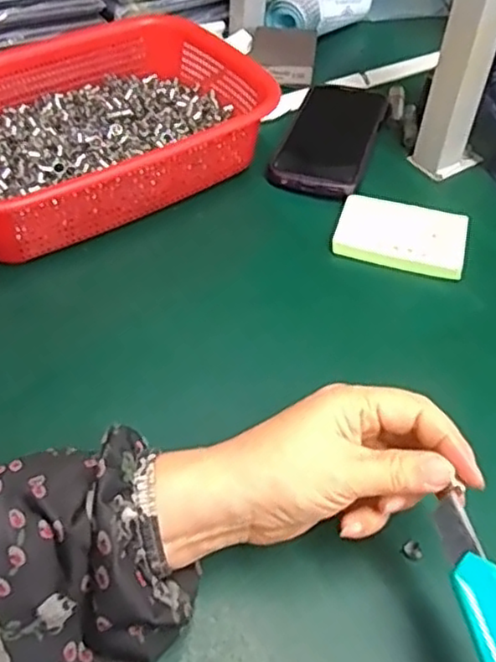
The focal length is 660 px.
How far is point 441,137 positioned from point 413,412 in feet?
1.050

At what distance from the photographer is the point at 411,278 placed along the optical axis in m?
0.493

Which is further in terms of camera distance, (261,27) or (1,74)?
(261,27)

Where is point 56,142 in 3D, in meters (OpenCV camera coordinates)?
(-0.152, -0.150, 0.504)

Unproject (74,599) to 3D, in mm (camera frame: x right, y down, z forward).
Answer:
(-77, 117, 303)

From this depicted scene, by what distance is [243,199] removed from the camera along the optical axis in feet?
1.785

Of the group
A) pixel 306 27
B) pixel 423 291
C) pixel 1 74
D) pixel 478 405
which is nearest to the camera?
pixel 478 405

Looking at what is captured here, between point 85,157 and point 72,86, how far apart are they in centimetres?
13.5

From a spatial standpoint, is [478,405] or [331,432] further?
[478,405]

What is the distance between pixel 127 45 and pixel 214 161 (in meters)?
0.190

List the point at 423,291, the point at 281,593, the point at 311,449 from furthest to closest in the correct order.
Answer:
the point at 423,291, the point at 281,593, the point at 311,449

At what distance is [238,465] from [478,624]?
0.113m

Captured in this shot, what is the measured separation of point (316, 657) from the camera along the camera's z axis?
1.091 feet

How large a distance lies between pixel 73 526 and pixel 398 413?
154mm

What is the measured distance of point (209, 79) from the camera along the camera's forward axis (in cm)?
63.4

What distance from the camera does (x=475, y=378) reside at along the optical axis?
442 millimetres

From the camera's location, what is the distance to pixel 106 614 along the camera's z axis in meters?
0.291

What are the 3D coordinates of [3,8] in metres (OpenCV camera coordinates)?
(-0.237, -0.312, 0.599)

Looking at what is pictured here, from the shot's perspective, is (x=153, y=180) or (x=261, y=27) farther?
(x=261, y=27)

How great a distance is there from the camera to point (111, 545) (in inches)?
11.32

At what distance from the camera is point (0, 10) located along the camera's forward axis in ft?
1.963

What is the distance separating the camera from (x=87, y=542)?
0.293 metres

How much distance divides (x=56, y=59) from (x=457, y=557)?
1.693 ft
